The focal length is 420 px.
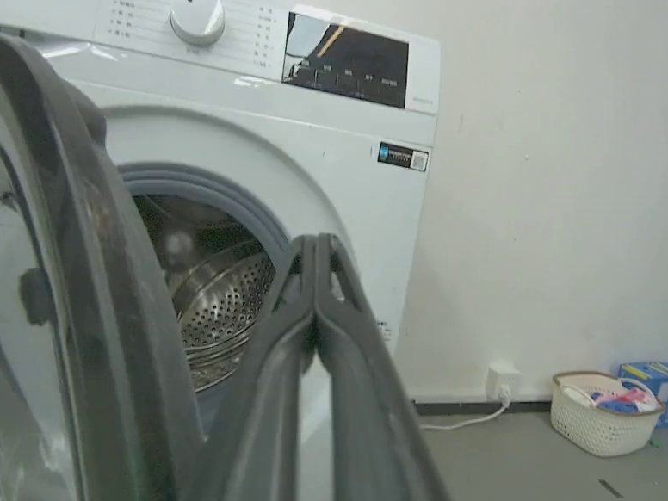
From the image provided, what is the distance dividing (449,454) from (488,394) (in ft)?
0.911

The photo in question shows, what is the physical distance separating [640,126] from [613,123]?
0.101 m

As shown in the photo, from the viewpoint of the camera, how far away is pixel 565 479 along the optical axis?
1092 millimetres

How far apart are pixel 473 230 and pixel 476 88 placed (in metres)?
0.379

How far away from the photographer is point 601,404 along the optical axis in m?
1.225

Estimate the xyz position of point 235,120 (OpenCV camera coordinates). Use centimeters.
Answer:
(-10.7, -13.8, 43.9)

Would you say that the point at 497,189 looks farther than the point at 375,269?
Yes

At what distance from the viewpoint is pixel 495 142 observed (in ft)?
3.626

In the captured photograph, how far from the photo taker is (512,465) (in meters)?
1.114

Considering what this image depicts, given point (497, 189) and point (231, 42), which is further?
point (497, 189)

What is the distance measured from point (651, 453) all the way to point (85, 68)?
164.5 cm

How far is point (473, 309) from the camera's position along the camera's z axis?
124.0 centimetres

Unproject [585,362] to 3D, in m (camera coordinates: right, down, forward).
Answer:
(0.813, 0.365, 1.386)

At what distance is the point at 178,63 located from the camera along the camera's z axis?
0.412 metres

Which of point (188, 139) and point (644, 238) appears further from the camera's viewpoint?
point (644, 238)

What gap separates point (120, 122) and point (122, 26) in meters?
0.094

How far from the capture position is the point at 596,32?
1.082 metres

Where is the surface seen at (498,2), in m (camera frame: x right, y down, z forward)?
(0.409, -0.618, 1.002)

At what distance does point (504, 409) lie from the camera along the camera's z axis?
1.287 m

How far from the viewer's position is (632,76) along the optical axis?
1140 millimetres

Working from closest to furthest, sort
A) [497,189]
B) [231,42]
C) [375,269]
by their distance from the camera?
[231,42] < [375,269] < [497,189]

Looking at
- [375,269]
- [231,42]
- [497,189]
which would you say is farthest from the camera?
[497,189]

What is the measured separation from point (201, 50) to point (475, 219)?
0.920 m
